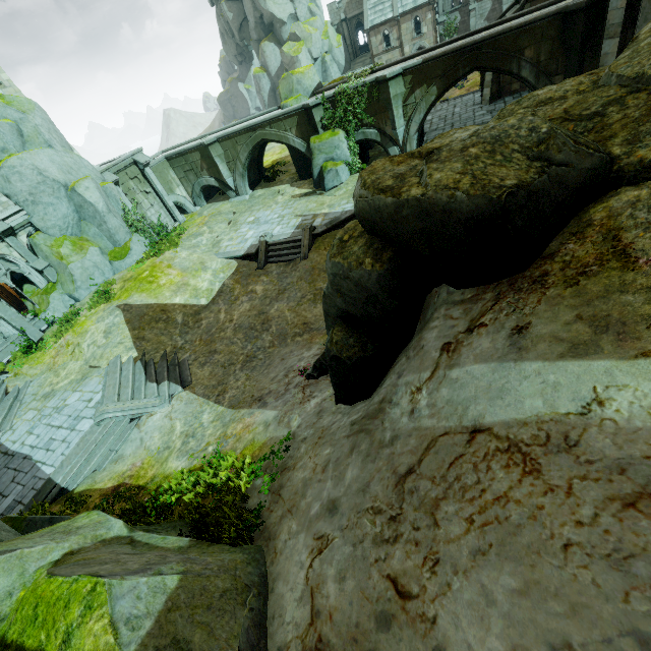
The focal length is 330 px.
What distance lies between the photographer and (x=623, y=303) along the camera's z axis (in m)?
3.01

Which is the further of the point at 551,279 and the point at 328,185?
the point at 328,185

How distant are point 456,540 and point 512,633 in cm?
68

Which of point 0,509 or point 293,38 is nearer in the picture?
point 0,509

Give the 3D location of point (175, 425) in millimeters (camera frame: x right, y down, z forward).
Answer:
(-5697, 3804, 12359)

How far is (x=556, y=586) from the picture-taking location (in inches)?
87.7

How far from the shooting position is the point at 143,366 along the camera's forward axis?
15.0m

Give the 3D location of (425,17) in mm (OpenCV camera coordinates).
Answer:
(12418, -38137, 40344)

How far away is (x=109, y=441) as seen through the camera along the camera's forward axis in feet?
39.9

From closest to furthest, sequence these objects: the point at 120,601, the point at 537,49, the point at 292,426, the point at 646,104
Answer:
the point at 120,601
the point at 646,104
the point at 292,426
the point at 537,49

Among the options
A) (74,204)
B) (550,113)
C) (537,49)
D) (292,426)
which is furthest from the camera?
(74,204)

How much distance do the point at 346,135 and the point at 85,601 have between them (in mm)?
24970

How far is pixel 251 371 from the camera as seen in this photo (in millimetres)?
13719

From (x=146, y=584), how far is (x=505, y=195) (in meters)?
5.84

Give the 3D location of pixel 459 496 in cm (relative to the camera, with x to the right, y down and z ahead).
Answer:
(126, 162, 308)

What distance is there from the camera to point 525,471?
9.04ft

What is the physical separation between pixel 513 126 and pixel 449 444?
13.2 ft

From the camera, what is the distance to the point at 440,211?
12.7ft

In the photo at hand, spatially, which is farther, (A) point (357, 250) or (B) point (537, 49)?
(B) point (537, 49)

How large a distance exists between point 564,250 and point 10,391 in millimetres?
23348

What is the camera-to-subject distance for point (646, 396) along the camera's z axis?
248cm

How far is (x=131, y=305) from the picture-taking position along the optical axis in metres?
18.2

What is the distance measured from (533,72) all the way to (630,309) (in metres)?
21.5
